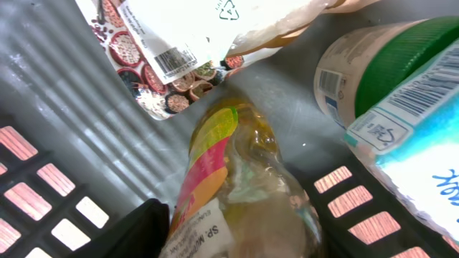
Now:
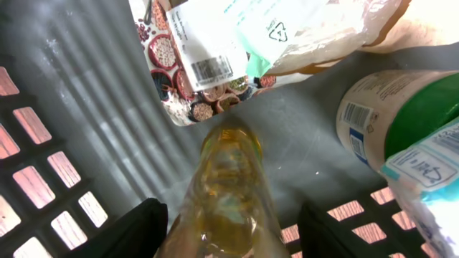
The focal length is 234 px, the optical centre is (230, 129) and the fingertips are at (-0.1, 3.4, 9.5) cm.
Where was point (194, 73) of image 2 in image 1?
[159, 66]
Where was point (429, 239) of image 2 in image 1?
[395, 197]
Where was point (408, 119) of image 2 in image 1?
[372, 80]
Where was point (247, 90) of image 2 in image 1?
[217, 74]
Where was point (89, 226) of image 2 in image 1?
[90, 228]
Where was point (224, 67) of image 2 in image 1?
[187, 55]
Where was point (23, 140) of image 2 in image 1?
[9, 160]
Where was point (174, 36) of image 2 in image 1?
[131, 31]
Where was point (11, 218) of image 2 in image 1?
[11, 234]
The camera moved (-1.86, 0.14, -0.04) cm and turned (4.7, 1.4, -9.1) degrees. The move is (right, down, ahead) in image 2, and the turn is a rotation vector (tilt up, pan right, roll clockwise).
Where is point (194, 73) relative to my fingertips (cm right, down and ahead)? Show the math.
In image 1: (159, 66)
Lens distortion: small
Without the rotation = (159, 66) rotated by (-4.7, -1.4, 9.1) degrees = (163, 75)
Parallax in x = 163 − 194 = -31 px
Pixels from centre = 163 − 230 = -67 px
Depth = (focal length × move right − pixels from centre × move ahead) ÷ parallax = (234 × (-1.86) − (-67) × (-0.04)) ÷ (-31) = (-435.24 − 2.68) ÷ (-31) = -437.92 ÷ (-31) = 14.1 cm
Right of the camera = (x − centre x) × depth ÷ focal length = (194 − 230) × 14.1 ÷ 234 = -2.2 cm
Down from the camera = (y − centre y) × depth ÷ focal length = (73 − 129) × 14.1 ÷ 234 = -3.4 cm
From the fingertips = (right, down, depth) − fingertips = (-2.2, -3.4, 14.1) − (-0.1, 3.4, 9.5) = (-2.1, -6.8, 4.6) cm
Would closing now pinch that exact spot? no
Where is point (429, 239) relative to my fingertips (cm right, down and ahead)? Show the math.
In image 1: (395, 197)
Lens distortion: small
Without the rotation = (395, 197) rotated by (-4.7, -1.4, 9.1) degrees = (377, 243)
Parallax in x = 377 − 429 = -52 px
Pixels from centre = 377 − 230 = 147 px
Depth = (focal length × move right − pixels from centre × move ahead) ÷ parallax = (234 × (-1.86) − 147 × (-0.04)) ÷ (-52) = (-435.24 − (-5.88)) ÷ (-52) = -429.36 ÷ (-52) = 8.3 cm
Right of the camera = (x − centre x) × depth ÷ focal length = (429 − 230) × 8.3 ÷ 234 = 7.1 cm
Down from the camera = (y − centre y) × depth ÷ focal length = (239 − 129) × 8.3 ÷ 234 = 3.9 cm
From the fingertips = (right, down, depth) − fingertips = (7.1, 3.9, 8.3) − (-0.1, 3.4, 9.5) = (7.2, 0.5, -1.2) cm
Would closing now pinch that exact spot? no
